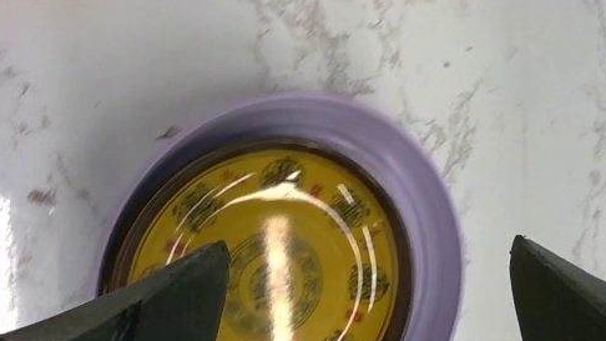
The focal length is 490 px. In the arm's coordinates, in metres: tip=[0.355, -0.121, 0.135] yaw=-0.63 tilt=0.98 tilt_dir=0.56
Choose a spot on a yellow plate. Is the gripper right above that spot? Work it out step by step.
Yellow plate: pixel (267, 315)
Where the gripper would land: (264, 229)
Error right in the image ≈ 0.002 m
Error up in the image ≈ -0.044 m
Image right, in the arm's axes = (cos(yaw), sin(yaw)) = (cos(-0.63), sin(-0.63)) = (0.808, -0.589)
Image up, in the arm's axes = (-sin(yaw), cos(yaw)) = (0.589, 0.808)
Move = error right * image right + error up * image up = 0.002 * (0.808, -0.589) + (-0.044) * (0.589, 0.808) = (-0.024, -0.037) m
New position = tip + move = (0.355, -0.121) + (-0.024, -0.037) = (0.331, -0.158) m
Distance to move = sqrt((-0.024)^2 + (-0.037)^2) = 0.044 m
Lined up (within 0.02 m)? 0.044 >= 0.02, so no
